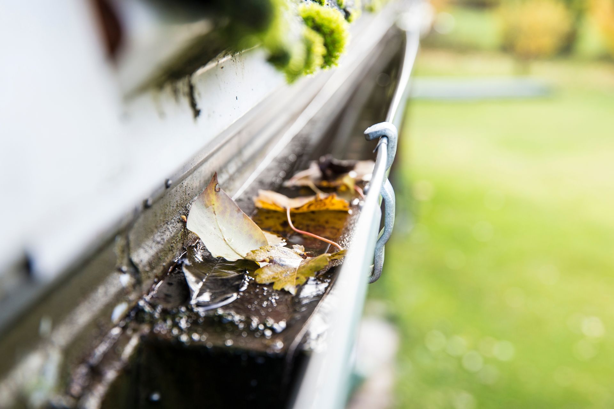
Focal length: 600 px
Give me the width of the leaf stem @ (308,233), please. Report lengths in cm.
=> about 0.2 centimeters
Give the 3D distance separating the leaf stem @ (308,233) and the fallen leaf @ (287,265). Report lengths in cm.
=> about 4.2 centimeters
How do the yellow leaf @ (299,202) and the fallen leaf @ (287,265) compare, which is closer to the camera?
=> the fallen leaf
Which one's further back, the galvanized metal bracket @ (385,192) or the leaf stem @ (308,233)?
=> the leaf stem
